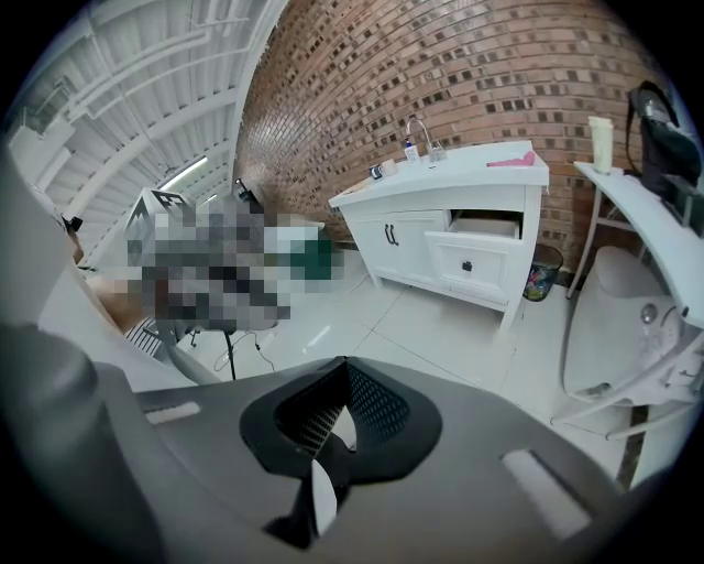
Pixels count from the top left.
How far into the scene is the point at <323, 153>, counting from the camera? 1.51 metres.
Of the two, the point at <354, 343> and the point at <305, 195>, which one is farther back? The point at <305, 195>.
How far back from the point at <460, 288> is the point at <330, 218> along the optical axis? 1.67 metres.
